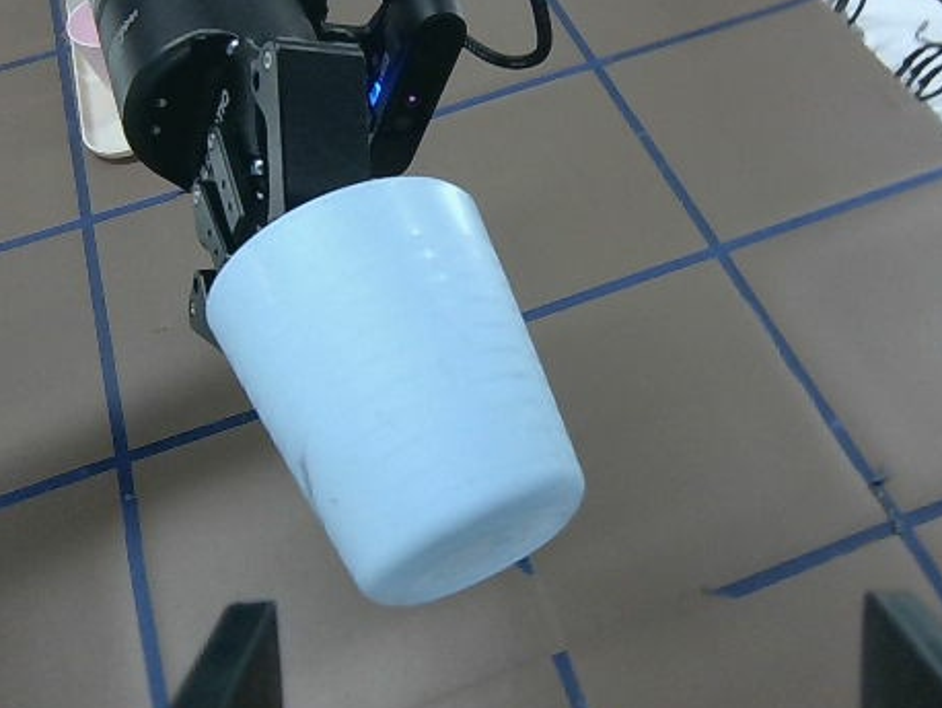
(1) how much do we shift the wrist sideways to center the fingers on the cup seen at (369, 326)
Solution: left: 4.0 centimetres
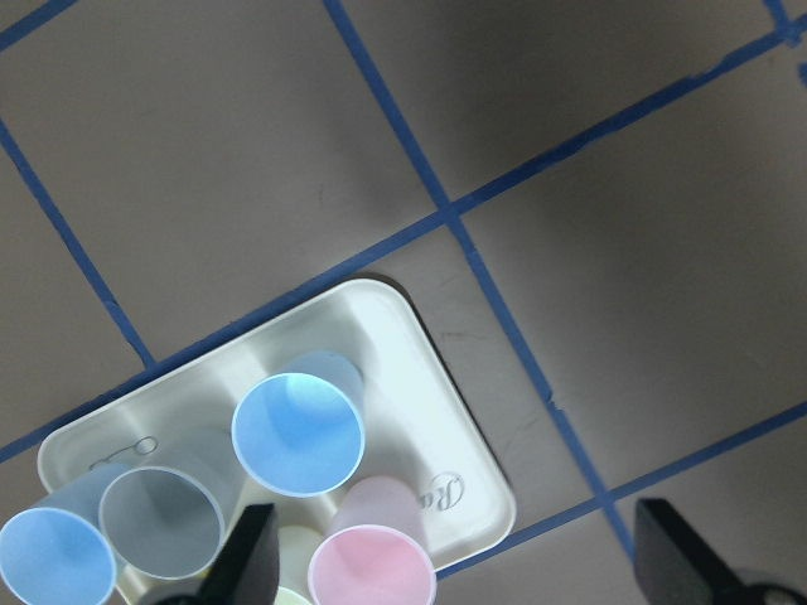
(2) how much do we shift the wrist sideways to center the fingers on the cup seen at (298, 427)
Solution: left: 8.3 centimetres
